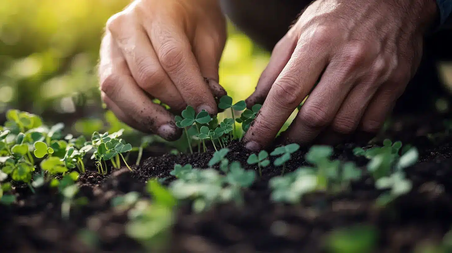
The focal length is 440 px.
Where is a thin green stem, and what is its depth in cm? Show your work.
Position in the image: (234, 122)
Edges: (231, 106), (234, 137)
Span in pixels = sqrt((234 - 231)^2 + (137 - 106)^2) = 31 px
True span: about 2.3 cm
Depth = focal length * true span / span in pixels = 440 * 2.3 / 31 = 32.6 cm
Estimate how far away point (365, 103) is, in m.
0.316
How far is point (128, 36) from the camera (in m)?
0.337
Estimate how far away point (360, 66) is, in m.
0.302
